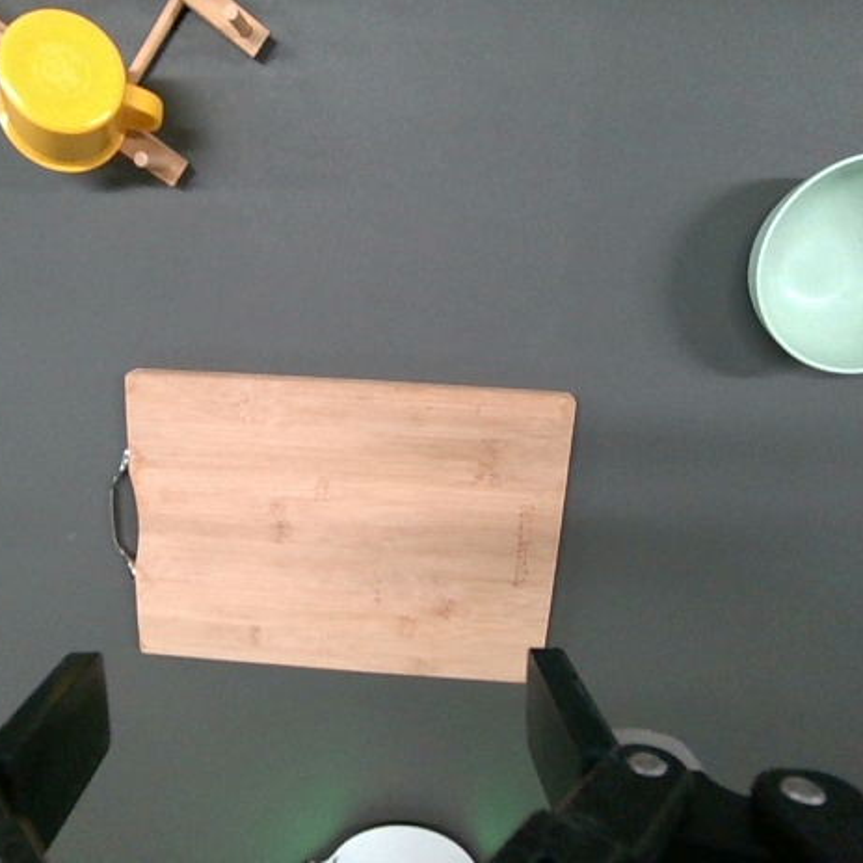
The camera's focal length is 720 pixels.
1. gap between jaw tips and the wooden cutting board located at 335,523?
Around 38.8cm to the wooden cutting board located at 335,523.
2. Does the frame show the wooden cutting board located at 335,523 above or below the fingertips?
The wooden cutting board located at 335,523 appears above the fingertips in the frame.
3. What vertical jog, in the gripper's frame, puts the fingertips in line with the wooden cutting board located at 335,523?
The up/down move of the end effector in its own frame that lines it up with the wooden cutting board located at 335,523 is 4.7cm down.
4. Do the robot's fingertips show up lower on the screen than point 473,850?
No.
